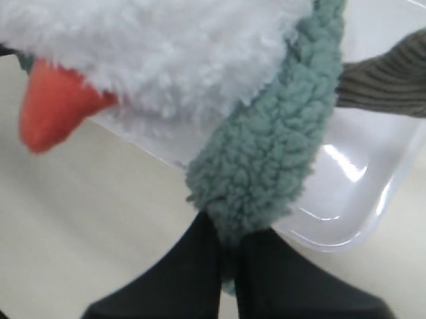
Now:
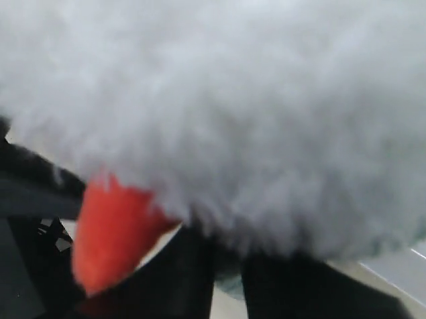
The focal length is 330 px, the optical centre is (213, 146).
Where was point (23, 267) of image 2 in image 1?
out of view
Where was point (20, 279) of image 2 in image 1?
out of view
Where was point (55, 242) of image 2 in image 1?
out of view
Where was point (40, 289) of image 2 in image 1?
out of view
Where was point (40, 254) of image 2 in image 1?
out of view
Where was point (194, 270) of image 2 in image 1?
on the gripper
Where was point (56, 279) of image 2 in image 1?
out of view
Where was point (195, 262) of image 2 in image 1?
on the gripper
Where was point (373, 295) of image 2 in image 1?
on the gripper
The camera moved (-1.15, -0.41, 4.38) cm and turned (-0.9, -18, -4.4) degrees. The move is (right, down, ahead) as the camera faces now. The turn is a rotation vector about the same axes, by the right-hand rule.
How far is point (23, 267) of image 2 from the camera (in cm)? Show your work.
In image 1: out of view, so can't triangulate
Depth ≈ 42.1 cm
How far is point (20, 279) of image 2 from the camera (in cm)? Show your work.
In image 1: out of view, so can't triangulate
Depth ≈ 41.9 cm
